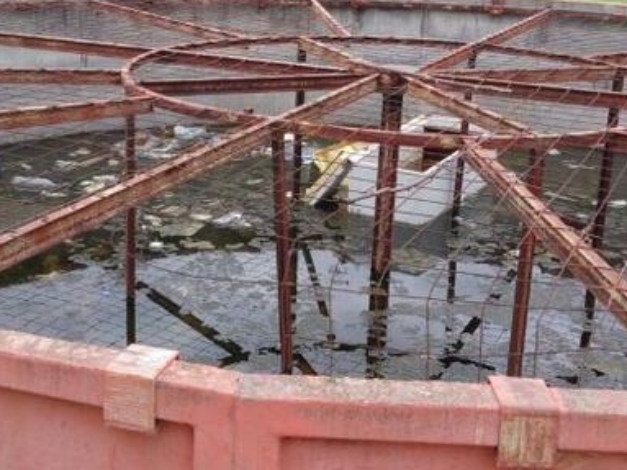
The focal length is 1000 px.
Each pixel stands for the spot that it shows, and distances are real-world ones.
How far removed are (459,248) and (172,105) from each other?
3.82m

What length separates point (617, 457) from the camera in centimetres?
280

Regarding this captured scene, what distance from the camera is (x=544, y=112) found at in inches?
457

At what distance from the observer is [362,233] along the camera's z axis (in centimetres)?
890

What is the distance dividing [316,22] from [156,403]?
31.7 ft

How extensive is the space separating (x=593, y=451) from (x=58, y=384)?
4.93 feet

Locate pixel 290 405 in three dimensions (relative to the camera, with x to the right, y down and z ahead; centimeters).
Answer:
(-6, 46, 272)

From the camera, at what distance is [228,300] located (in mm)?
7589

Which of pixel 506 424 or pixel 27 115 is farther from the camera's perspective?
pixel 27 115

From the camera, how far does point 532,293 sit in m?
7.91

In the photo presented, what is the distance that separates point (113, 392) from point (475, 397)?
1006 millimetres

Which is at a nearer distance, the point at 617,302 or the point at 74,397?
the point at 74,397

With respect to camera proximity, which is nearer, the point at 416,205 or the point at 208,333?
the point at 208,333

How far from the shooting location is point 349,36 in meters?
8.64

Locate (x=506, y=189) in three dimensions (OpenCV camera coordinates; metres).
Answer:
(1.00, -0.24, 5.21)

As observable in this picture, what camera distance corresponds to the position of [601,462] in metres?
2.81

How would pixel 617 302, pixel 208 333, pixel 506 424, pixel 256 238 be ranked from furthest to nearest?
1. pixel 256 238
2. pixel 208 333
3. pixel 617 302
4. pixel 506 424

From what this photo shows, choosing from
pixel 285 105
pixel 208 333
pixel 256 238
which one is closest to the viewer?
pixel 208 333

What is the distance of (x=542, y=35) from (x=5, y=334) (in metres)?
9.96

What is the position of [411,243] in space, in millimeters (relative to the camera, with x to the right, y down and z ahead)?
(869, 70, 8908)

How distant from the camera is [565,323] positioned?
7.54m

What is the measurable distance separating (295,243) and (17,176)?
331cm

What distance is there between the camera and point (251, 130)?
5701 millimetres
